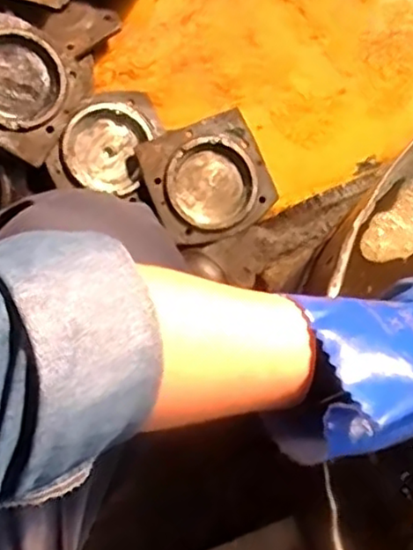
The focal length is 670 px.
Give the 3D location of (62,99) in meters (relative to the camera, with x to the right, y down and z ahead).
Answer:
(-0.181, -0.222, 0.825)

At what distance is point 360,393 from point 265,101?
67.4cm

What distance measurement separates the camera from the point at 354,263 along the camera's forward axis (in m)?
0.53

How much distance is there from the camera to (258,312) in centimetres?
33.5

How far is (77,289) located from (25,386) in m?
0.04

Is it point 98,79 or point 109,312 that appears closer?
point 109,312

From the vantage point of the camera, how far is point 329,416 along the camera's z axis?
33.7 centimetres

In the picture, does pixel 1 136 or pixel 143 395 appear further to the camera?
pixel 1 136

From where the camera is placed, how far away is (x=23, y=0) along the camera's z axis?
824 mm

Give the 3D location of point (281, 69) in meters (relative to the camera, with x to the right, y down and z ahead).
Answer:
(0.106, -0.291, 0.927)

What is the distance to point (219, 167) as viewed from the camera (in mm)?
868

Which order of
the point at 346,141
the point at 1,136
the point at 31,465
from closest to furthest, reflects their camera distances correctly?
the point at 31,465
the point at 1,136
the point at 346,141

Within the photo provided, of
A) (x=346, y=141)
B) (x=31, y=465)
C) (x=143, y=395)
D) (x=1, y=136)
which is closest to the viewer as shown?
(x=31, y=465)

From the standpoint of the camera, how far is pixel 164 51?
0.93m

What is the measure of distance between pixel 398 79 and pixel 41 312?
30.61 inches

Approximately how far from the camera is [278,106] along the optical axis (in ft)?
3.01

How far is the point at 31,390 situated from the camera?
0.26 m

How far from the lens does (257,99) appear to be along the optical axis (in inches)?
36.23

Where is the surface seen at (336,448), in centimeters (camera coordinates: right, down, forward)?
(6.5, 8.7, 34.2)

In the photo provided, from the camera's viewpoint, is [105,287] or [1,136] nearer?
[105,287]

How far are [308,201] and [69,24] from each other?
16.76 inches

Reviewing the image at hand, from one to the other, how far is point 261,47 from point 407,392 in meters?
0.73

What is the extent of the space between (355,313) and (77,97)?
0.60 meters
